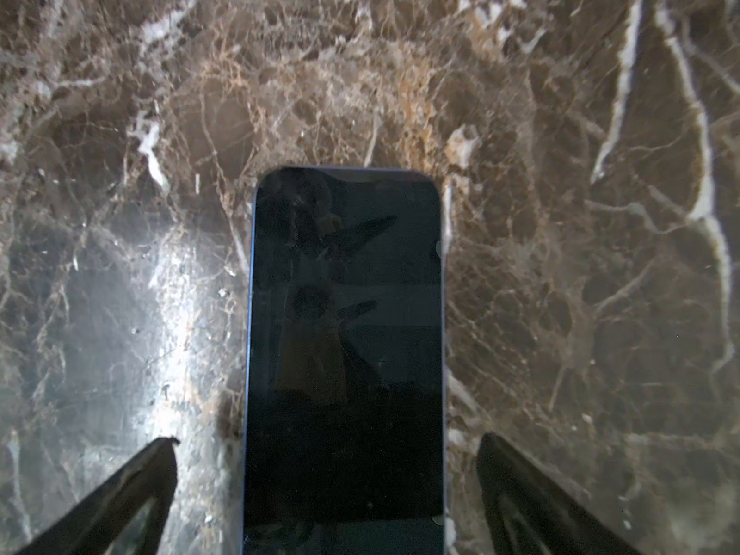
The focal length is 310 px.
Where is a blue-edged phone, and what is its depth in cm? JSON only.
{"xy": [342, 478], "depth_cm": 11.6}
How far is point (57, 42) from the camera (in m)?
0.124
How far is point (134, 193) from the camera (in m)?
0.121
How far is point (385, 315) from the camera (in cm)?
12.0
